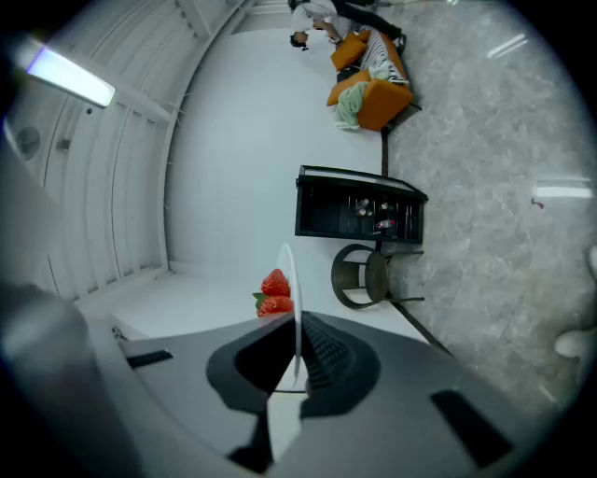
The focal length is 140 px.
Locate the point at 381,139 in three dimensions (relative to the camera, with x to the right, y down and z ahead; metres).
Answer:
(0.988, -1.201, 1.362)

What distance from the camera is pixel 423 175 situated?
91.6cm

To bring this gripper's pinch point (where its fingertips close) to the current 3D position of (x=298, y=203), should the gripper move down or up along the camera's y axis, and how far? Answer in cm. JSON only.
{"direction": "up", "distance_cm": 28.7}

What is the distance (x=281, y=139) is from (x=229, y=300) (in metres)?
1.71

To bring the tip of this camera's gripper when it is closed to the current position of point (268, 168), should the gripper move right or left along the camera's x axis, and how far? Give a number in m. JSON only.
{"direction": "left", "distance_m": 0.325}

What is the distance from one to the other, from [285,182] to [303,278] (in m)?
1.08

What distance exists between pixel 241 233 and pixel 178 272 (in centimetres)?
107.3

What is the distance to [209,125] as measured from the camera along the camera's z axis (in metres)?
1.28

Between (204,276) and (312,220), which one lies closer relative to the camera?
(312,220)

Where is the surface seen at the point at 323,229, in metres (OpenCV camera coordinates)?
(0.213, -0.086, 1.249)

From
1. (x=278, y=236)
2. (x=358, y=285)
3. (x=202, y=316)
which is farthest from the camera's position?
(x=278, y=236)

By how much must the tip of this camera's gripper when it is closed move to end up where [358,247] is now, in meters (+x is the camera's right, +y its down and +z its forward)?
(0.533, 0.028, 1.091)

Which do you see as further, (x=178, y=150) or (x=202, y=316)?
(x=178, y=150)

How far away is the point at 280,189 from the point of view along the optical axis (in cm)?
143.6

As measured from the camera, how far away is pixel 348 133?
1.35 meters

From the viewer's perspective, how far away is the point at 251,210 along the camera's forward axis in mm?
1462

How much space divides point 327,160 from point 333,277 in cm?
122.3

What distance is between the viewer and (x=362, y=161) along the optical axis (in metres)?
1.40

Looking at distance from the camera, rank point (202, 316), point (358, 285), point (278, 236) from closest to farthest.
point (202, 316) → point (358, 285) → point (278, 236)

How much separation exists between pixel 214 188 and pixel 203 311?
126.8 centimetres

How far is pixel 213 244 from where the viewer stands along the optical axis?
1511 millimetres

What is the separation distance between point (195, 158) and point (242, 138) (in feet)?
2.07

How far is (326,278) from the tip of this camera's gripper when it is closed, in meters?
1.58

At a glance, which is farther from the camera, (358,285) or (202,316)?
(358,285)

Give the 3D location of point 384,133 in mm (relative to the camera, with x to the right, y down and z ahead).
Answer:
(1053, -1305, 1344)

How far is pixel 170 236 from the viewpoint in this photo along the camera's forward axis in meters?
1.49

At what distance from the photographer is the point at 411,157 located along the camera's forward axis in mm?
1030
